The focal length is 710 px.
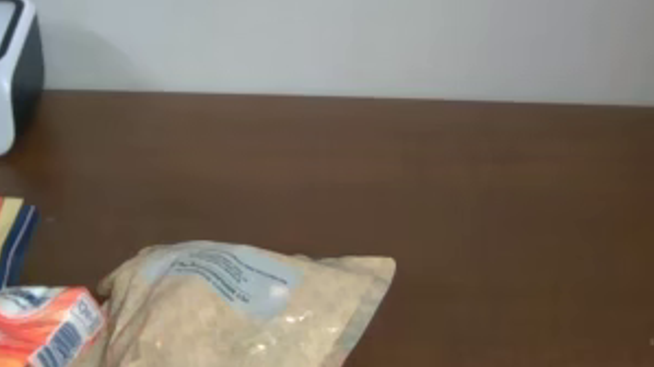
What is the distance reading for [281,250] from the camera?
0.42 metres

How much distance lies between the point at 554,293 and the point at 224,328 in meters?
0.19

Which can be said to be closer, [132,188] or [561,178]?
[132,188]

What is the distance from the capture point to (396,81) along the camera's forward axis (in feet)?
2.06

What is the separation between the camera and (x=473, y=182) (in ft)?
1.66

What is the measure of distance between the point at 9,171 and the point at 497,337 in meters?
0.35

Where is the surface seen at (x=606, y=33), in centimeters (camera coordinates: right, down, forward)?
(23.6, -12.7, 60.8)

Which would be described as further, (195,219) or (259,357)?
(195,219)

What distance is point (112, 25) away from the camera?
1.963 feet

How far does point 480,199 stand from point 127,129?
0.28 meters

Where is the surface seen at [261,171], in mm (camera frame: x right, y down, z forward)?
(-47, -9, 508)

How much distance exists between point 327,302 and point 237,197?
15.3 cm

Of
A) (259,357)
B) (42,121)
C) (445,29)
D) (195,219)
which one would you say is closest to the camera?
(259,357)

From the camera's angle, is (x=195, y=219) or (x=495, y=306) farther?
(x=195, y=219)

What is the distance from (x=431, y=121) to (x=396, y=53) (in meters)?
0.07

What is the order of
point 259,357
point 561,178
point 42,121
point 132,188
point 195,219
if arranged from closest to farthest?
point 259,357 < point 195,219 < point 132,188 < point 561,178 < point 42,121

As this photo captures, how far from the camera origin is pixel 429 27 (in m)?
0.60

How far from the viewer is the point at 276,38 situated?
23.87 inches

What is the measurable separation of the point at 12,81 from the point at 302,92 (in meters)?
0.24

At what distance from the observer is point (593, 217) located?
1.544ft

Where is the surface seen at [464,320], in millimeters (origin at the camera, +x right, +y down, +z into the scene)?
(72, 72, 376)

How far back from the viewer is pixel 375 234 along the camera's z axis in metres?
0.44

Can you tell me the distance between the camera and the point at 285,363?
31.9 cm
